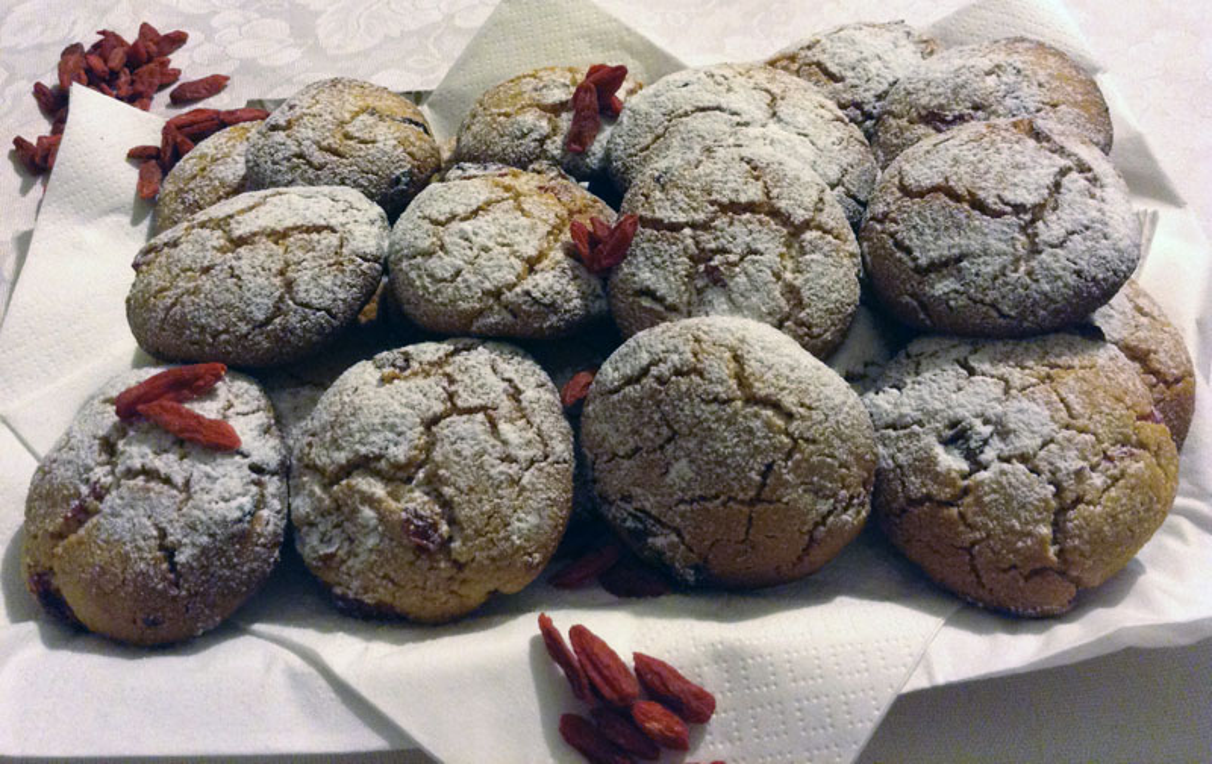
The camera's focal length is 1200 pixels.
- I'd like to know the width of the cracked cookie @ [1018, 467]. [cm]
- 5.8 centimeters
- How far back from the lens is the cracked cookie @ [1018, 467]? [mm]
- 225 millimeters
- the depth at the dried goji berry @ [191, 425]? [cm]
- 22.9 centimeters
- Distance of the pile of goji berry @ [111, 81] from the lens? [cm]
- 36.1 centimeters
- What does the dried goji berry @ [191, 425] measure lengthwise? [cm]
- 2.0 centimeters
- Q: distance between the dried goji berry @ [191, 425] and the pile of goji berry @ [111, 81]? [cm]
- 18.0 centimeters
